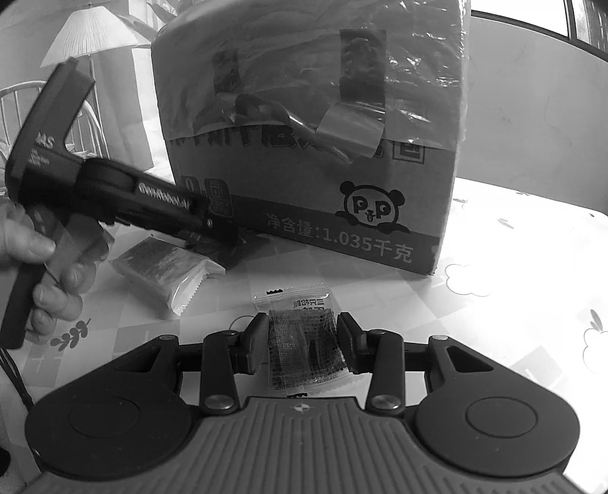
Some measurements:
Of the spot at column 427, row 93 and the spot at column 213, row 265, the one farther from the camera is the spot at column 213, row 265.
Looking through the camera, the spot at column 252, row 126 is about 20.5 centimeters away.
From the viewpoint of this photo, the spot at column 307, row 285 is 20.6 centimeters away.
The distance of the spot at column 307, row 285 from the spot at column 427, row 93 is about 15.2 centimeters.
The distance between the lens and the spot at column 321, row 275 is 21.4 centimeters.
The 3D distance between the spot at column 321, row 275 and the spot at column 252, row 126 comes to 12.9 centimeters.
